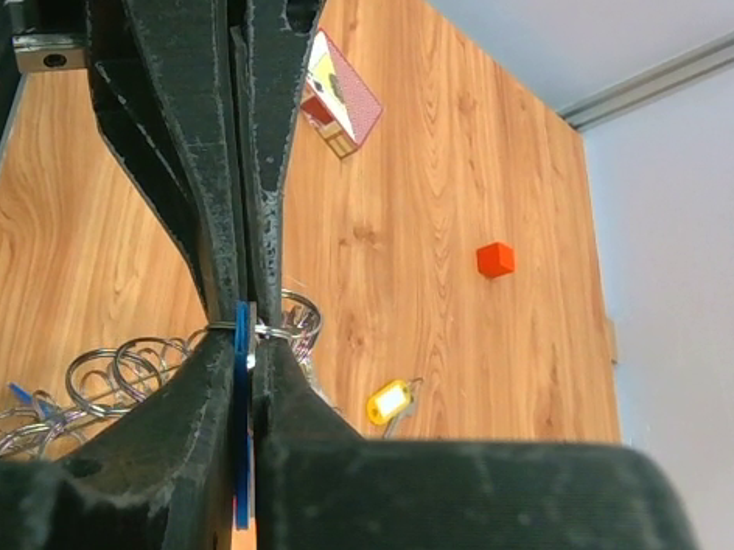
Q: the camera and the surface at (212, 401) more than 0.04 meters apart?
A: Yes
